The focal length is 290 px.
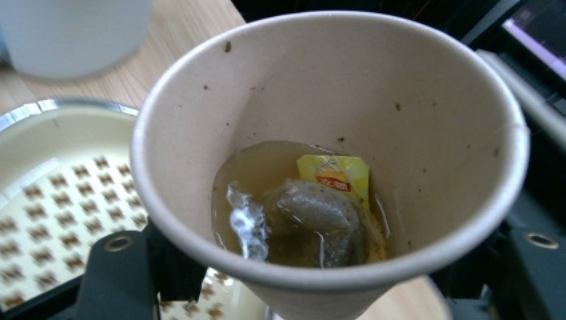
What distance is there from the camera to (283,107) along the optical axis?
0.12 metres

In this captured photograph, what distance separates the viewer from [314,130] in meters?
0.13

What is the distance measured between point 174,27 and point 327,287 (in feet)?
1.60

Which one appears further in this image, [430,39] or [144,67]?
[144,67]

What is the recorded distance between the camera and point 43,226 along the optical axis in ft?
0.72

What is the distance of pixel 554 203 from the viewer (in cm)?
157.6

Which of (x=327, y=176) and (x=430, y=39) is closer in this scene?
(x=430, y=39)

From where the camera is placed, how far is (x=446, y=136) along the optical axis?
0.265 ft

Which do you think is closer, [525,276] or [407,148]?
[525,276]

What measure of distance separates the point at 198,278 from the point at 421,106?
0.264 feet

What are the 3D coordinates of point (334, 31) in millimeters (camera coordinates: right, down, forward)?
(17, -41, 91)

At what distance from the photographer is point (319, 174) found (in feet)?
0.43

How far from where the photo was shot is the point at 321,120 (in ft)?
0.40

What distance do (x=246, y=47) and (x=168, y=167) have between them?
0.145 feet

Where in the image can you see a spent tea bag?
(314, 223)

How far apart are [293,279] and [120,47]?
14.55 inches

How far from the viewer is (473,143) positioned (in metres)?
0.07

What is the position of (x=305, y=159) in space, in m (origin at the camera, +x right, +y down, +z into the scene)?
(0.010, -0.001, 0.131)
